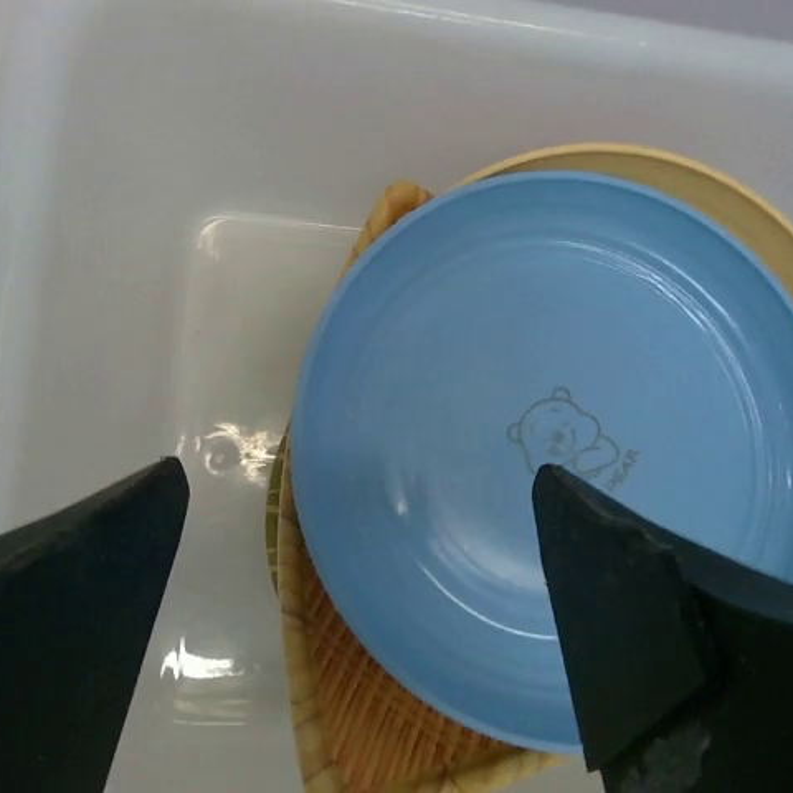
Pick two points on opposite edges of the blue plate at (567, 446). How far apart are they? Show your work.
True size ≈ 18.8 cm
Opposite edges: (328, 589), (781, 292)
Apparent size = √((781 - 328)² + (589 - 292)²) = 542 px
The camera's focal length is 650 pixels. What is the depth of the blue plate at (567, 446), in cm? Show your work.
Distance from the camera = focal length · true size / apparent size = 650 · 18.8 / 542 = 22.5 cm
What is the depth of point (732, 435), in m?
0.24
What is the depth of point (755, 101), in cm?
23.4
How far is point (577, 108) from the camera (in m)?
0.24
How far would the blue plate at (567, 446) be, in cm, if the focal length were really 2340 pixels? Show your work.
Distance from the camera = focal length · true size / apparent size = 2340 · 18.8 / 542 = 81.2 cm
